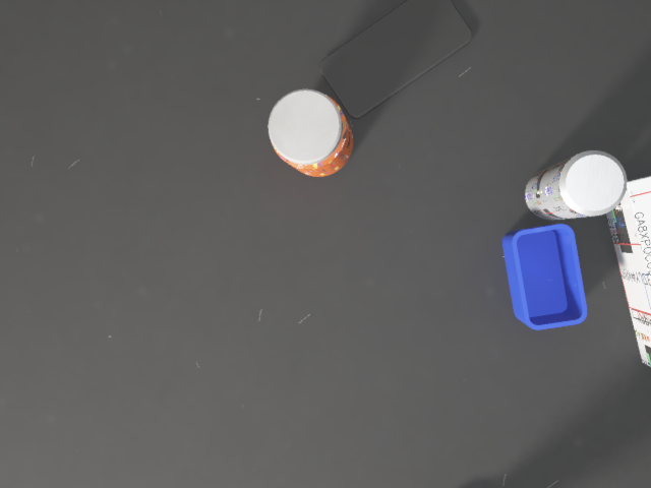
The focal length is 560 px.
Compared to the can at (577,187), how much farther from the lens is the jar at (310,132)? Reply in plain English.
Roughly 67mm.

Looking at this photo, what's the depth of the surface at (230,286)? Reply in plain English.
Maybe 618mm.

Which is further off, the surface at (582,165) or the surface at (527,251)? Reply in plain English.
The surface at (527,251).

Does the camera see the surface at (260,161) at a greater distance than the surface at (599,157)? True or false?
true

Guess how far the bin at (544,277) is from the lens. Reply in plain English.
Roughly 569mm.

